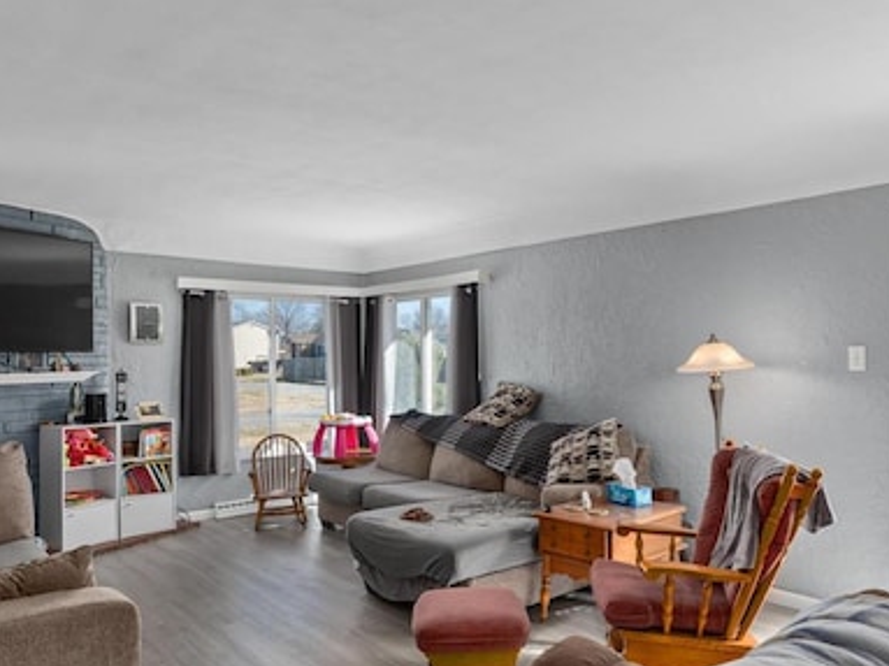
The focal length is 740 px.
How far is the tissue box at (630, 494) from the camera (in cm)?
390.4
